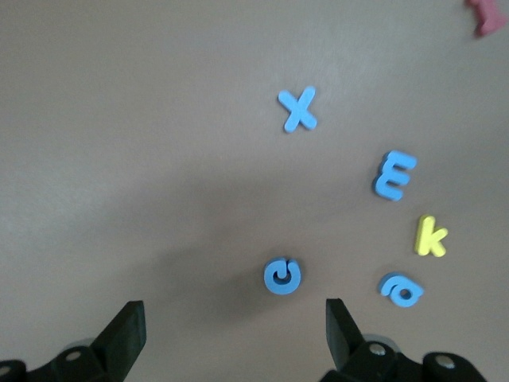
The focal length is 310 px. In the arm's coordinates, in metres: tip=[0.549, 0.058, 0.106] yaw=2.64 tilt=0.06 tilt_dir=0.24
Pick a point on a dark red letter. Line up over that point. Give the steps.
Dark red letter: pixel (484, 15)
Where the gripper would land: (247, 243)
Offset right in the picture ≈ 0.177 m
Offset up in the picture ≈ 0.175 m
Picture right, in the arm's axes = (cos(yaw), sin(yaw)) = (cos(2.64), sin(2.64)) = (-0.877, 0.481)
Picture up, in the arm's axes = (-sin(yaw), cos(yaw)) = (-0.481, -0.877)
Move = offset right · picture right + offset up · picture up = 0.177 · (-0.877, 0.481) + 0.175 · (-0.481, -0.877) = (-0.239, -0.068) m
Target = tip + move = (0.549, 0.058) + (-0.239, -0.068) = (0.310, -0.010) m
Length of the move = √((-0.239)² + (-0.068)²) = 0.248 m
Lined up before the move (within 0.02 m)? 0.248 ≥ 0.02, so no
